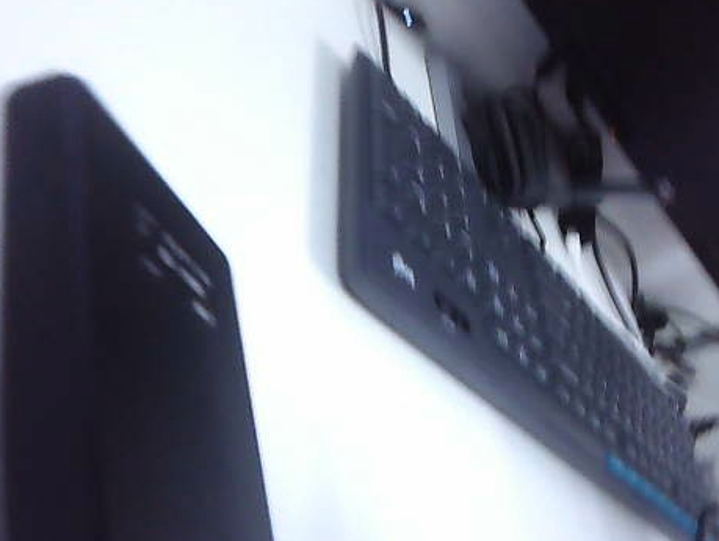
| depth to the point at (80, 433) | 7.7 cm |
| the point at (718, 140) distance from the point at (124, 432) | 46.0 cm |
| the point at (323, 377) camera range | 21.2 cm |
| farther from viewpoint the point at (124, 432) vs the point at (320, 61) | the point at (320, 61) |
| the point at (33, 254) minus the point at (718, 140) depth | -36.1 cm |
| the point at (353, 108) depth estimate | 28.7 cm |
